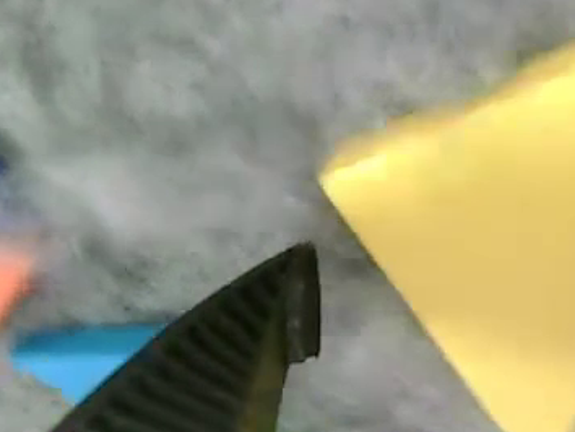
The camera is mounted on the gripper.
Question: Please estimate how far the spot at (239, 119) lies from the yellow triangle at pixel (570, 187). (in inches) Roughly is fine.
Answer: 2

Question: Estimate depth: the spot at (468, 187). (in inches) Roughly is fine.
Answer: 4

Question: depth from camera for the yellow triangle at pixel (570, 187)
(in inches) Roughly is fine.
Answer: 4

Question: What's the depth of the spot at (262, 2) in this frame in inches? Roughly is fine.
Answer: 4

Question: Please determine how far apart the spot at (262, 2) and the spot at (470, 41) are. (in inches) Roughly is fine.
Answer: 1

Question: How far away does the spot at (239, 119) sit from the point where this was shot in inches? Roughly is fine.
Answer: 4

